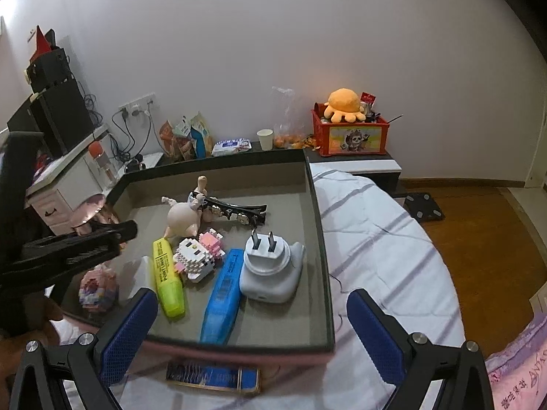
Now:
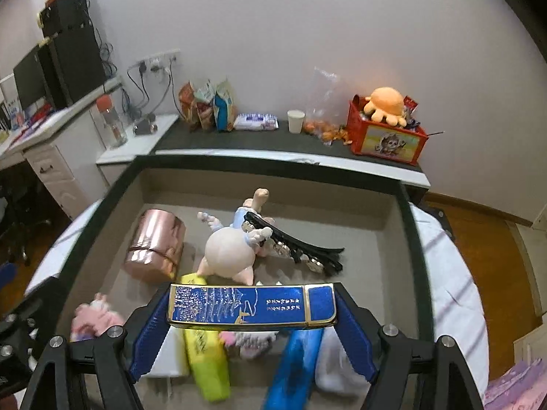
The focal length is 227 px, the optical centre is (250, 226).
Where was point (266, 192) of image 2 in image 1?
[203, 177]
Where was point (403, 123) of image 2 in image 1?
[362, 117]
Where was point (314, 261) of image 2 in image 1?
[240, 214]
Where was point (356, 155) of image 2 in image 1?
[324, 157]
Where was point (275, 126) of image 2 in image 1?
[249, 148]
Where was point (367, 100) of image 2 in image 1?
[326, 105]
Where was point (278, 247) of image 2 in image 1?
[213, 209]
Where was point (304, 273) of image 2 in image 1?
[238, 227]
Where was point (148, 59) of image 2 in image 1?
[128, 105]
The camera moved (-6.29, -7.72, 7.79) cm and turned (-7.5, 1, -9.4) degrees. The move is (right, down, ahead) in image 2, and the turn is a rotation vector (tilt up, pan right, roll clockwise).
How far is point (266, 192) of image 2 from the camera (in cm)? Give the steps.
In image 1: (203, 177)
Lens distortion: small
Without the rotation = (203, 177) rotated by (7.5, -1, 9.4) degrees = (208, 137)
Shift in x = 208 - 266 = -58 px
Pixels from centre = 208 - 250 = -42 px
Depth = (focal length * move right - pixels from centre * move ahead) / shift = (227 * (-6.29) - (-42) * 7.79) / (-58) = (-1427.83 - (-327.18)) / (-58) = -1100.65 / (-58) = 19.0 cm
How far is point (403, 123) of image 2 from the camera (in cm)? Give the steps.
In image 1: (362, 117)
Lens distortion: too large to triangulate
Depth: about 68.1 cm
